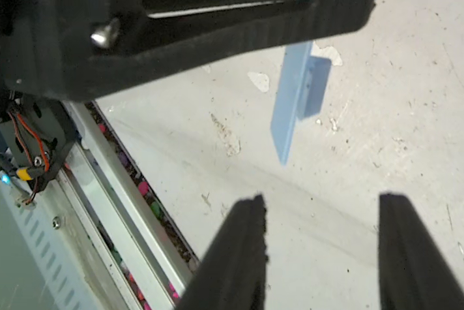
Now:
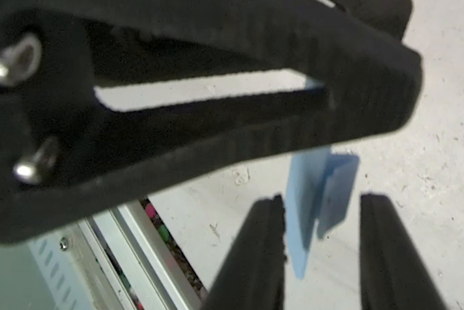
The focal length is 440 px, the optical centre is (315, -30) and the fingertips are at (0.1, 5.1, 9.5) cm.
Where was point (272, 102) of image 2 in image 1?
[270, 7]
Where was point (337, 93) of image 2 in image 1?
out of view
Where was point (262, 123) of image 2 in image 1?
[263, 18]
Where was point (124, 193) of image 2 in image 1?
[164, 67]
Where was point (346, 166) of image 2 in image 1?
[323, 66]
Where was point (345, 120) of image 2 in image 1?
[322, 17]
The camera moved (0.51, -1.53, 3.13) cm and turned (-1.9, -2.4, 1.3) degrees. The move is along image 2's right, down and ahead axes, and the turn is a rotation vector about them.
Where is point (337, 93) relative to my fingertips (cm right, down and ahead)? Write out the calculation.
In image 1: out of view, so can't triangulate
Depth by eye ≈ 7.6 cm
Right of the camera = (x − centre x) × depth ÷ focal length = (337 − 315) × 7.6 ÷ 440 = 0.4 cm
Down from the camera = (y − centre y) × depth ÷ focal length = (93 − (-30)) × 7.6 ÷ 440 = 2.1 cm
From the fingertips = (right, down, depth) − fingertips = (0.4, 2.1, 7.6) − (0.1, 5.1, 9.5) = (0.3, -3.0, -1.9) cm
Between the fingers? no
